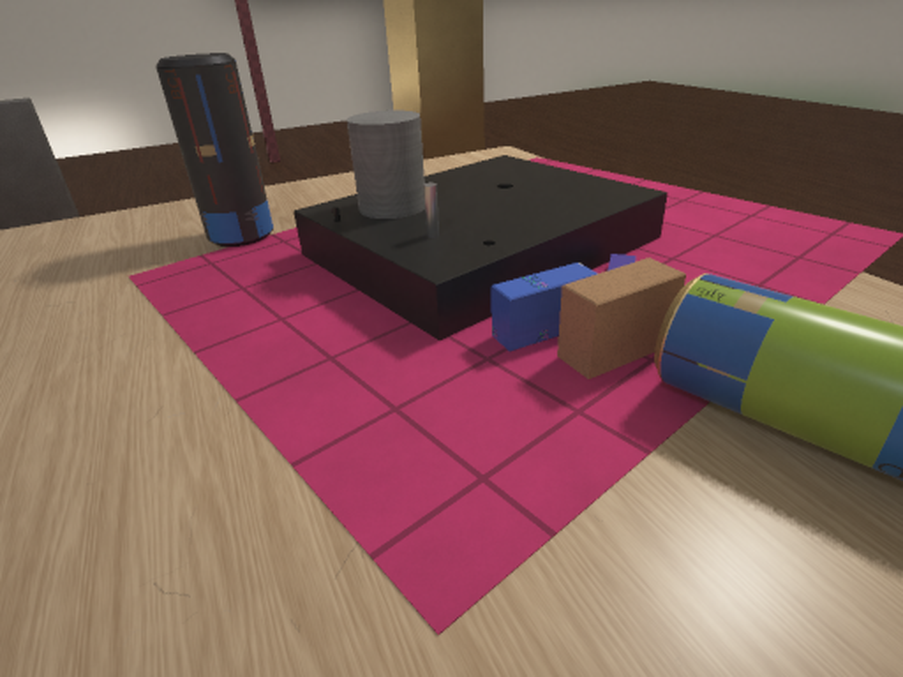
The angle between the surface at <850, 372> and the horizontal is 51°.
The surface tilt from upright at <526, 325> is 0°.
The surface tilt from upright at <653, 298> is 0°.
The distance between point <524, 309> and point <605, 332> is 44 millimeters.
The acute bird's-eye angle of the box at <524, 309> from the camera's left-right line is 26°.
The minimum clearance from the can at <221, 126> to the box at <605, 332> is 275 millimeters.
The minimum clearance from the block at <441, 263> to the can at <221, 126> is 49 millimeters.
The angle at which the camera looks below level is 32°.
